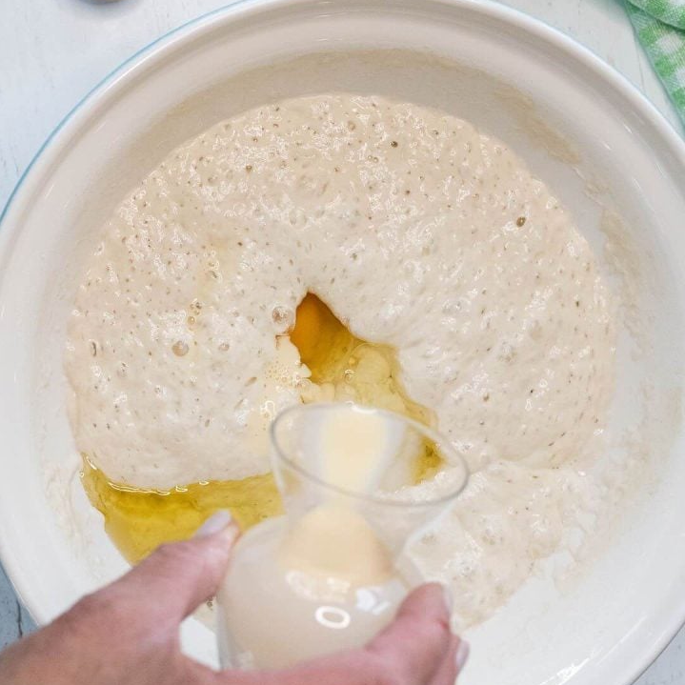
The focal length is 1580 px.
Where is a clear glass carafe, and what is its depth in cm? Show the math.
Location: (334, 533)
Endpoints: (250, 666), (405, 417)
Span in pixels = sqrt((405 - 250)**2 + (666 - 417)**2) = 293 px
True span ~ 8.9 cm
Depth = focal length * true span / span in pixels = 1580 * 8.9 / 293 = 48.0 cm
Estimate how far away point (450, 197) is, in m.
0.664
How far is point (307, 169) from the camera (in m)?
0.655
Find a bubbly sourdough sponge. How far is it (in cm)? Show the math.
Location: (386, 277)
Endpoints: (93, 254), (610, 369)
Span in pixels = sqrt((610 - 93)**2 + (369 - 254)**2) = 530 px
True span ~ 22.1 cm
Depth = focal length * true span / span in pixels = 1580 * 22.1 / 530 = 65.9 cm
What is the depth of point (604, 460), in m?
0.686
